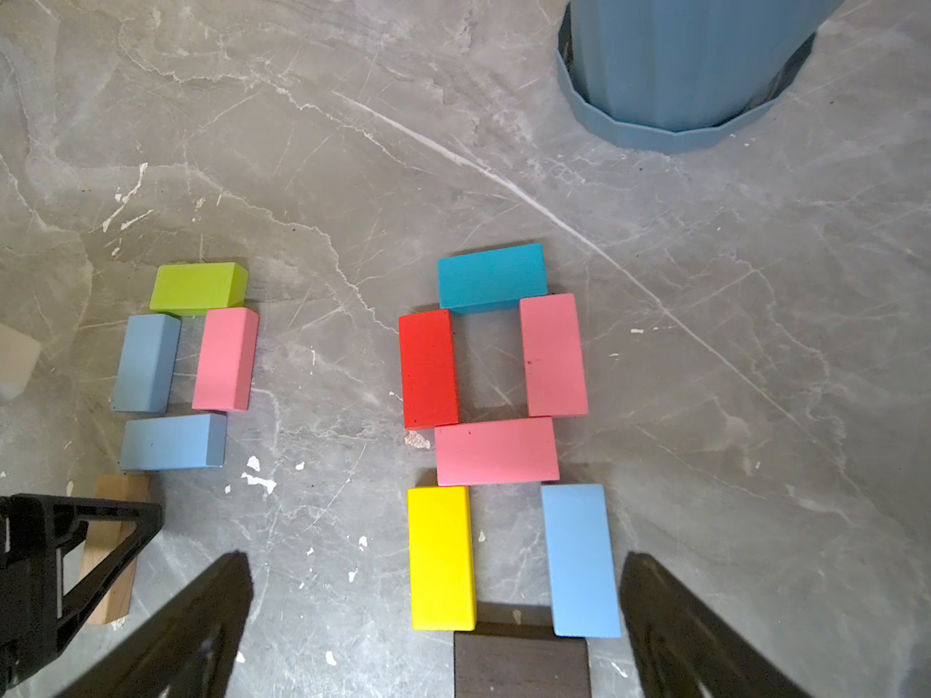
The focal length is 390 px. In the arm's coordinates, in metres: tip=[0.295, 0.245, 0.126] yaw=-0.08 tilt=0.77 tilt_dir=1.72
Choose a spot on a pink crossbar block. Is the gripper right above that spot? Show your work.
Pink crossbar block: pixel (507, 462)
Spot straight below the gripper: (476, 520)
Offset right in the picture: about 0.017 m
Offset up in the picture: about 0.026 m
Picture right, in the arm's axes = (cos(yaw), sin(yaw)) = (cos(-0.08), sin(-0.08)) = (0.997, -0.080)
Picture up, in the arm's axes = (-sin(yaw), cos(yaw)) = (0.080, 0.997)
Move = offset right * picture right + offset up * picture up = 0.017 * (0.997, -0.080) + 0.026 * (0.080, 0.997) = (0.019, 0.025) m
New position = tip + move = (0.295, 0.245) + (0.019, 0.025) = (0.314, 0.270) m
Distance to move = sqrt(0.019^2 + 0.025^2) = 0.031 m
Lined up (within 0.02 m)? 0.031 >= 0.02, so no
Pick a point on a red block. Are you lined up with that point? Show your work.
Red block: pixel (427, 367)
Spot straight below the gripper: (476, 520)
Offset right in the picture: about -0.023 m
Offset up in the picture: about 0.073 m
Picture right, in the arm's axes = (cos(yaw), sin(yaw)) = (cos(-0.08), sin(-0.08)) = (0.997, -0.080)
Picture up, in the arm's axes = (-sin(yaw), cos(yaw)) = (0.080, 0.997)
Move = offset right * picture right + offset up * picture up = -0.023 * (0.997, -0.080) + 0.073 * (0.080, 0.997) = (-0.017, 0.075) m
New position = tip + move = (0.295, 0.245) + (-0.017, 0.075) = (0.278, 0.320) m
Distance to move = sqrt((-0.017)^2 + 0.075^2) = 0.077 m
Lined up (within 0.02 m)? 0.077 >= 0.02, so no
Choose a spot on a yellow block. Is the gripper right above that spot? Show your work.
Yellow block: pixel (442, 579)
Spot straight below the gripper: (476, 520)
Offset right in the picture: about -0.015 m
Offset up in the picture: about -0.023 m
Picture right, in the arm's axes = (cos(yaw), sin(yaw)) = (cos(-0.08), sin(-0.08)) = (0.997, -0.080)
Picture up, in the arm's axes = (-sin(yaw), cos(yaw)) = (0.080, 0.997)
Move = offset right * picture right + offset up * picture up = -0.015 * (0.997, -0.080) + (-0.023) * (0.080, 0.997) = (-0.017, -0.022) m
New position = tip + move = (0.295, 0.245) + (-0.017, -0.022) = (0.278, 0.223) m
Distance to move = sqrt((-0.017)^2 + (-0.022)^2) = 0.028 m
Lined up (within 0.02 m)? 0.028 >= 0.02, so no
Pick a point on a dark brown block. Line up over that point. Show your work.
Dark brown block: pixel (522, 665)
Spot straight below the gripper: (476, 520)
Offset right in the picture: about 0.020 m
Offset up in the picture: about -0.055 m
Picture right, in the arm's axes = (cos(yaw), sin(yaw)) = (cos(-0.08), sin(-0.08)) = (0.997, -0.080)
Picture up, in the arm's axes = (-sin(yaw), cos(yaw)) = (0.080, 0.997)
Move = offset right * picture right + offset up * picture up = 0.020 * (0.997, -0.080) + (-0.055) * (0.080, 0.997) = (0.016, -0.056) m
New position = tip + move = (0.295, 0.245) + (0.016, -0.056) = (0.311, 0.189) m
Distance to move = sqrt(0.016^2 + (-0.056)^2) = 0.058 m
Lined up already (within 0.02 m)? 0.058 >= 0.02, so no
